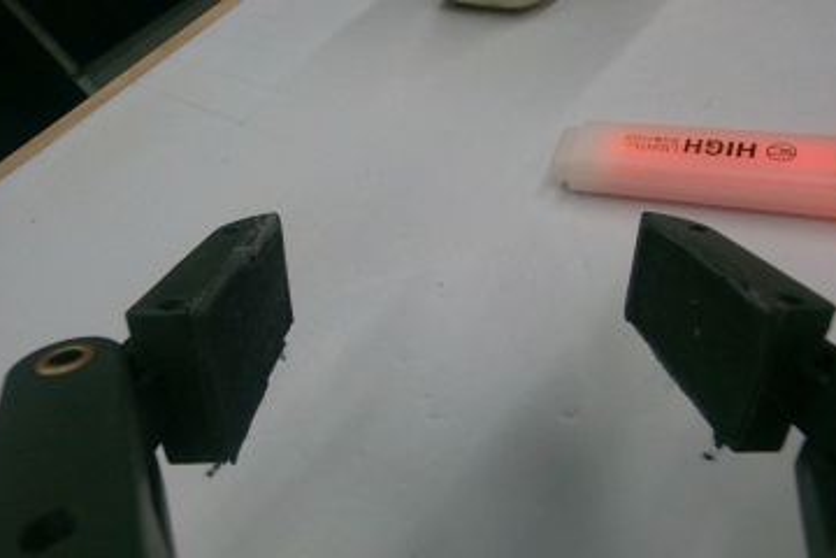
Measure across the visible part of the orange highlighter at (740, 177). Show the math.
Actual span ≈ 2.3 cm
Edge pixels: (739, 208), (742, 131)
Span in the image = √((742 − 739)² + (208 − 131)²) = 77 px
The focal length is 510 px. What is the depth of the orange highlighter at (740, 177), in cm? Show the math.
Depth = focal length × actual span ÷ span in the image = 510 × 2.3 ÷ 77 = 15.2 cm
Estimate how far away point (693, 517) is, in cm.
10.8
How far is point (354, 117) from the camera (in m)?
0.24
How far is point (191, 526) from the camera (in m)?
0.14
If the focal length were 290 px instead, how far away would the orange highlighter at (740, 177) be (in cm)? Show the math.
Depth = focal length × actual span ÷ span in the image = 290 × 2.3 ÷ 77 = 8.7 cm
